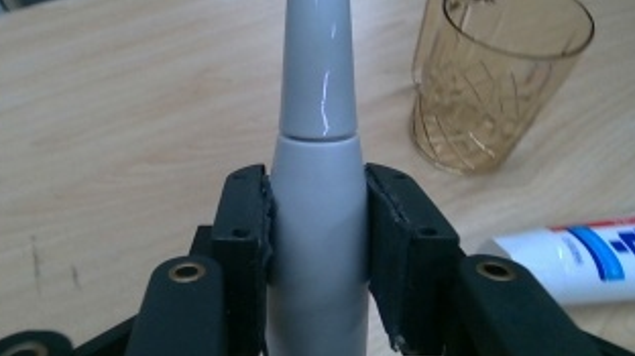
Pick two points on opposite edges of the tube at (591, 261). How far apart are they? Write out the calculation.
Real span ≈ 4.1 cm
Edge pixels: (589, 223), (595, 302)
Span in the image = sqrt((595 - 589)^2 + (302 - 223)^2) = 79 px
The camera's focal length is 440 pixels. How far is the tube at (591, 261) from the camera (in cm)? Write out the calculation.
Depth = focal length * real span / span in the image = 440 * 4.1 / 79 = 22.8 cm
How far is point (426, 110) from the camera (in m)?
0.279
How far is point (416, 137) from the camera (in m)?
0.305
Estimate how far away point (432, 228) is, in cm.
7.6
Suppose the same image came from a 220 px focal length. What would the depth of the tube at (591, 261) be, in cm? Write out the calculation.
Depth = focal length * real span / span in the image = 220 * 4.1 / 79 = 11.4 cm
